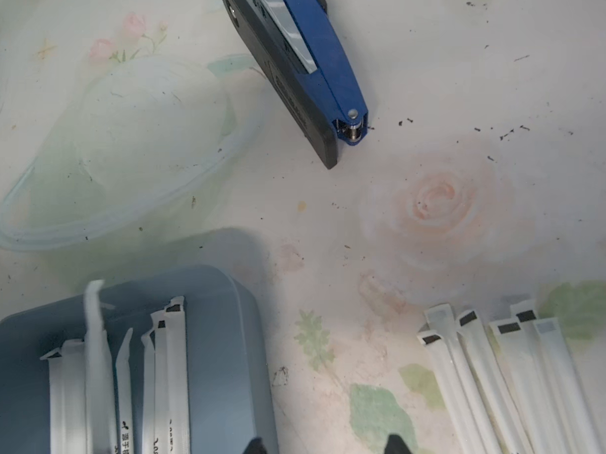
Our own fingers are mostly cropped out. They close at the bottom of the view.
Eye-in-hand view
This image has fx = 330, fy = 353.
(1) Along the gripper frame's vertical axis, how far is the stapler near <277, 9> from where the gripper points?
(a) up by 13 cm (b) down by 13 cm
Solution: a
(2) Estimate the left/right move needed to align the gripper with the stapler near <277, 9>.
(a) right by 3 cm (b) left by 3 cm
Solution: b
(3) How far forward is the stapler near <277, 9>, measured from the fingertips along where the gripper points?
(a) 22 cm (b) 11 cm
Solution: a
